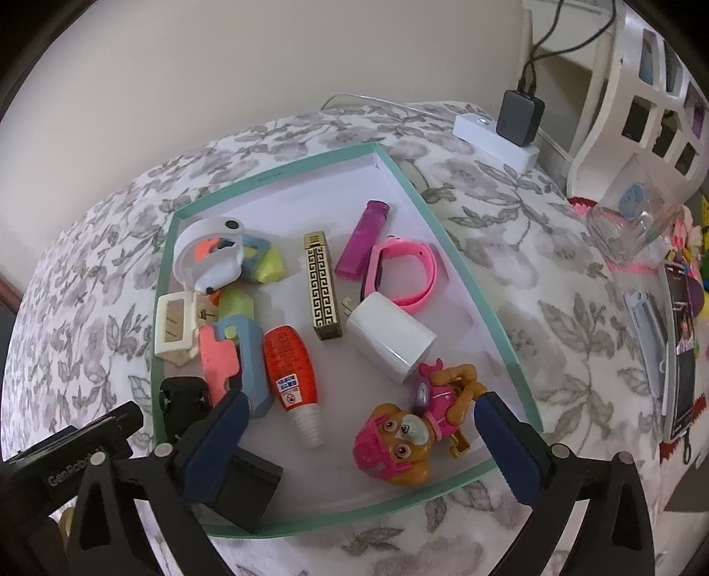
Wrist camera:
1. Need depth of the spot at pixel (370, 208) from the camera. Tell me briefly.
The camera is 22.2 cm from the spot at pixel (370, 208).
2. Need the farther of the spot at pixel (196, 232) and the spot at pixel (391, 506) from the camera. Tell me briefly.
That's the spot at pixel (196, 232).
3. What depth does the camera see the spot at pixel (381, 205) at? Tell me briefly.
It's about 22.3 cm away.
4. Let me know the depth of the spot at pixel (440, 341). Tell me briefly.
17.5 cm from the camera.
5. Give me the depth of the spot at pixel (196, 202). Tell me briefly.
Around 23.7 cm.
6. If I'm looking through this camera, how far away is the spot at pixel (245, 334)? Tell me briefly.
About 16.9 cm from the camera.
